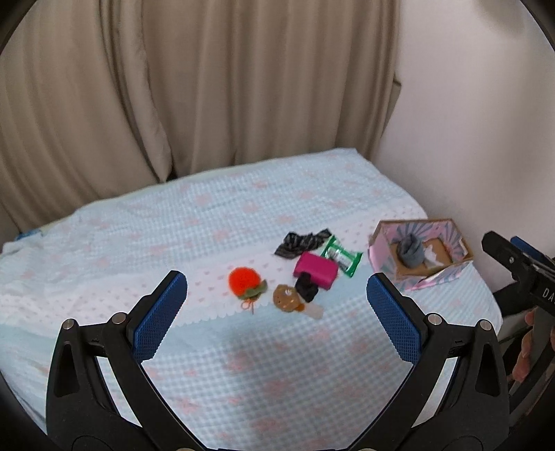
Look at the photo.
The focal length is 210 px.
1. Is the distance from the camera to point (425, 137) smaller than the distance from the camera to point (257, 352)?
nope
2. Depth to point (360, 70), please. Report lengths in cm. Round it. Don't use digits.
seventy-eight centimetres
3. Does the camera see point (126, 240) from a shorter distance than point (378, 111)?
yep
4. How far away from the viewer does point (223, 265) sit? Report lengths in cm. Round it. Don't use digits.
fifty-five centimetres
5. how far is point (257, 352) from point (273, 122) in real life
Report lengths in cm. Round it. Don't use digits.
eighty-four centimetres
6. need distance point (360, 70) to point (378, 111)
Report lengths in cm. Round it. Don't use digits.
twenty-four centimetres
